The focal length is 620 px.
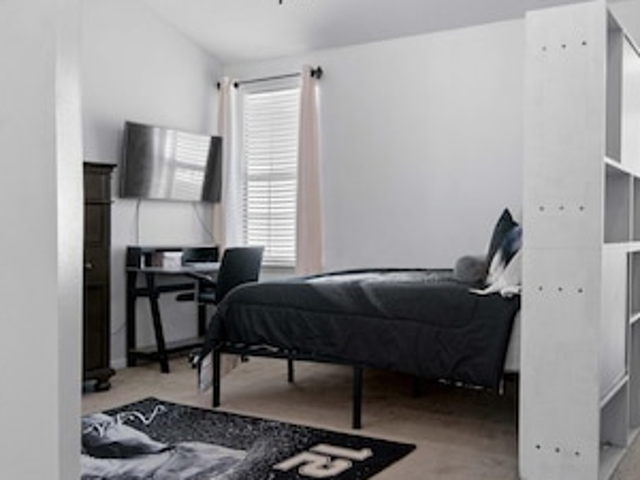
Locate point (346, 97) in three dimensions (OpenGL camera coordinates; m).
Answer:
(0.26, 1.21, -5.31)

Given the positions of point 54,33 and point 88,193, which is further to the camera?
point 88,193

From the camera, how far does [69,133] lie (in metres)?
1.69

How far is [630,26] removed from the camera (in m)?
3.84

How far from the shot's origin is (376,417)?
128 inches

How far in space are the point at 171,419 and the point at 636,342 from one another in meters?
2.37

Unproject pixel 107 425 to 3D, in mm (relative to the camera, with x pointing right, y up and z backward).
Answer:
(-960, -871, -3136)

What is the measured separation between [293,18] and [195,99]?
1.21m

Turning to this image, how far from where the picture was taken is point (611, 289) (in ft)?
7.49

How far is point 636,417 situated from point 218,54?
4.67m

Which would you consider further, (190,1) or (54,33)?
(190,1)

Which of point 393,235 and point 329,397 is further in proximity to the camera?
point 393,235

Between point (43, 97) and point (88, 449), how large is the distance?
1861 millimetres

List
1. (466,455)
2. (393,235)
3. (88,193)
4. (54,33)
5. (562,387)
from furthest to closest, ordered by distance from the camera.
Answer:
1. (393,235)
2. (88,193)
3. (466,455)
4. (562,387)
5. (54,33)

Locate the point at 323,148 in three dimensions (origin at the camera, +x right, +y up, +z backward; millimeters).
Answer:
(61, 787, -5436)

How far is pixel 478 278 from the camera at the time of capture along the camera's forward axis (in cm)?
312

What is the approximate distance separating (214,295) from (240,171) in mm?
1660

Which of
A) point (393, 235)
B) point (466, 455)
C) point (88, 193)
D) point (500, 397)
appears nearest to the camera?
point (466, 455)

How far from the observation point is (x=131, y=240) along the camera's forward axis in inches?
201

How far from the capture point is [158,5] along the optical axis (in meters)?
5.24

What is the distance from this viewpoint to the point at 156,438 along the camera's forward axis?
3085 mm

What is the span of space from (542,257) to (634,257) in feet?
2.48

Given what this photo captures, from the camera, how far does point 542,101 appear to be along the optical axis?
2243 mm
